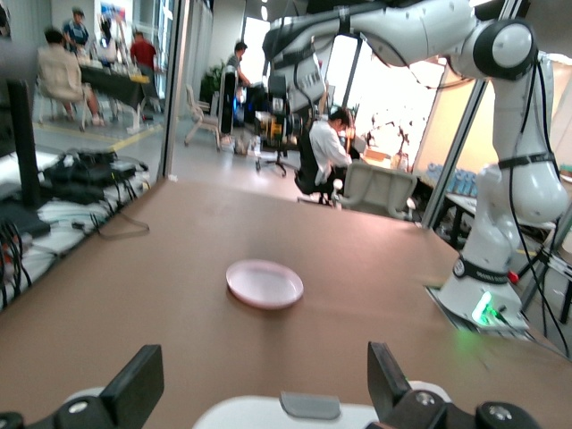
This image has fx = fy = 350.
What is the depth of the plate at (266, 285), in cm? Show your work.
True size: about 18.4 cm
Edge pixels: (226, 275), (302, 293)
Size in pixels = sqrt((302 - 226)^2 + (293 - 275)^2) = 78 px
Distance = focal length * true size / size in pixels = 350 * 18.4 / 78 = 82.6 cm
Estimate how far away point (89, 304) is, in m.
0.652
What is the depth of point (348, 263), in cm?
106.9
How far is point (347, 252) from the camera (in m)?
1.143
